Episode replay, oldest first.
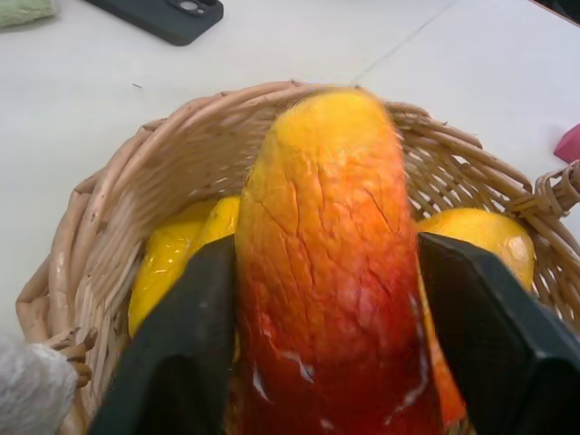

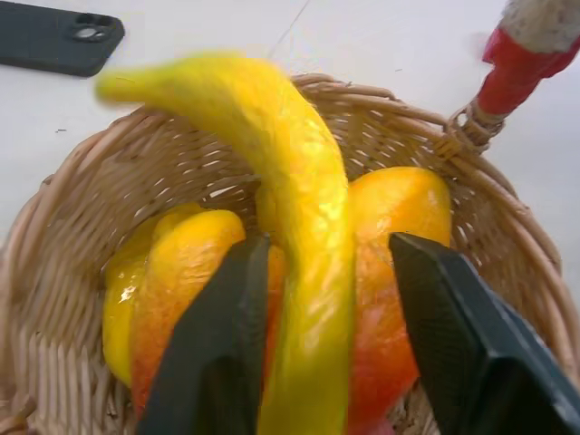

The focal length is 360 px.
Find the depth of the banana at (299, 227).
11.3 centimetres

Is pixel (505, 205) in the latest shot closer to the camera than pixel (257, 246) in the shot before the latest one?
nope

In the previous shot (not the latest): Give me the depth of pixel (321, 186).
7.6 centimetres

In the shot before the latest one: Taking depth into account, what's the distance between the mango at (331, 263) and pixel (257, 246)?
1.6 centimetres

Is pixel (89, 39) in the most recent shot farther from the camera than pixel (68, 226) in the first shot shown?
yep

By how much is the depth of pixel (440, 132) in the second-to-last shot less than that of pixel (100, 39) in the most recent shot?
16.5 centimetres

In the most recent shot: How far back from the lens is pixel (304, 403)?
9.3 centimetres

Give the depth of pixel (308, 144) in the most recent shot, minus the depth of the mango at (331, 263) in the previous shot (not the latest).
5.0 centimetres

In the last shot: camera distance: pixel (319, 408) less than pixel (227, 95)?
yep

